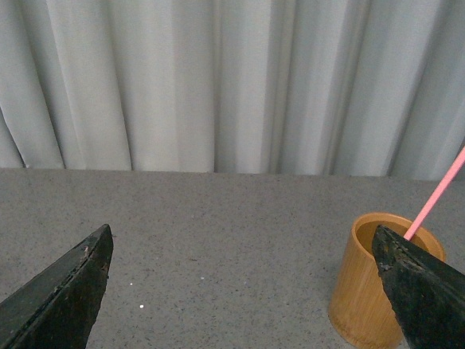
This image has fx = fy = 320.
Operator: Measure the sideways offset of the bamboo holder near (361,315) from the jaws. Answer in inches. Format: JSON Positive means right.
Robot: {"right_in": 5.8}
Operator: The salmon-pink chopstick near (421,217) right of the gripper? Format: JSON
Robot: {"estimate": true}
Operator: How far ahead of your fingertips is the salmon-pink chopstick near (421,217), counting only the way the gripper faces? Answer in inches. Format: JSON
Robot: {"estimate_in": 6.2}
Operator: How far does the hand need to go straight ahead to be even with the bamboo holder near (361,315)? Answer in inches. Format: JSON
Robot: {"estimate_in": 4.9}
